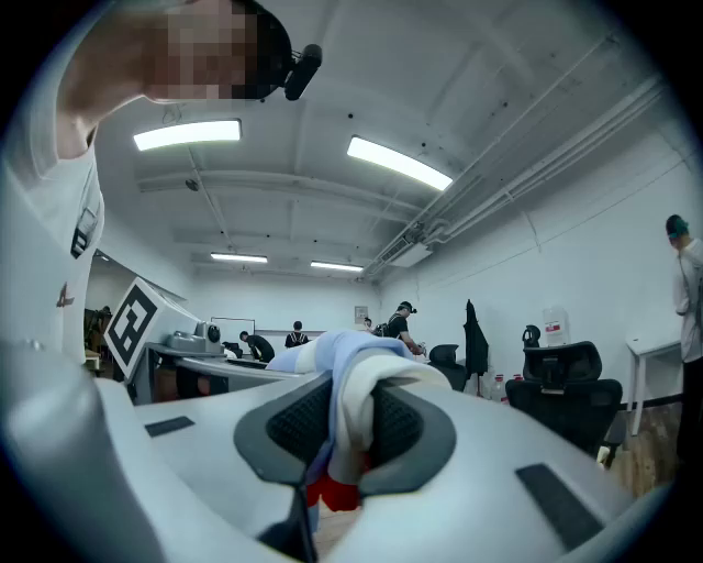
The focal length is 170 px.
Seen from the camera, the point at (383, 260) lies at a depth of 3.46m.
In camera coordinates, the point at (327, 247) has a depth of 3.66m.
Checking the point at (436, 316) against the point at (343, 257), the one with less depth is the point at (436, 316).
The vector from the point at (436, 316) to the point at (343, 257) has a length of 2.37m.
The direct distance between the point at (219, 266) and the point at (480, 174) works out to 5.48m.
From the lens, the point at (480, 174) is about 1.62m away.
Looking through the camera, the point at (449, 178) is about 1.42m away.
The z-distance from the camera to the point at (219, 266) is 3.47m.
